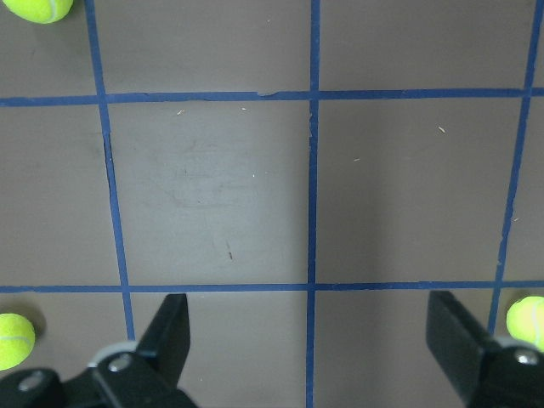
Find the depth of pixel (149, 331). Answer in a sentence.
The range from the camera to pixel (149, 331) is 11.6 cm.
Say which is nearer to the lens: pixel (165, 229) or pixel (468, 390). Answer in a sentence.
Of pixel (165, 229) and pixel (468, 390), the camera is closer to pixel (468, 390).
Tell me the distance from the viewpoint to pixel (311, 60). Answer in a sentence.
By my estimate, pixel (311, 60) is 43.5 cm from the camera.
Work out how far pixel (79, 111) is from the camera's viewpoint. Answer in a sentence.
Along the camera's viewing axis, pixel (79, 111) is 44.9 cm out.
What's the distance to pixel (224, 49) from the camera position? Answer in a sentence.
The camera sees pixel (224, 49) at a depth of 43.2 cm.
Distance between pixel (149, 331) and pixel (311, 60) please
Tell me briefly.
Straight-line distance, pixel (149, 331) to pixel (311, 60): 38.0 cm.
